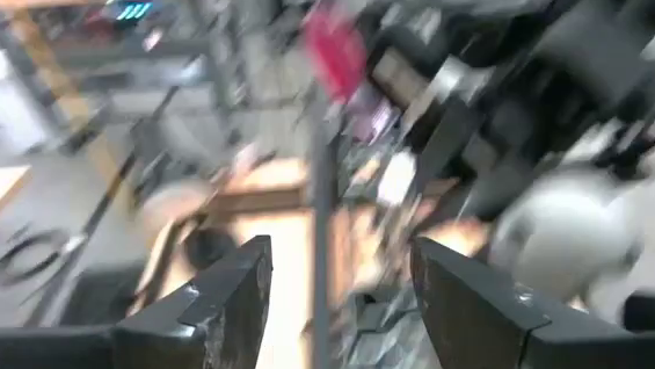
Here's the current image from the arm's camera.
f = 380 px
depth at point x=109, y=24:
236 centimeters
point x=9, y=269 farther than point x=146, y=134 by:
139 centimeters
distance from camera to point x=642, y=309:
84 centimeters
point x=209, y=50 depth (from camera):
252 centimeters
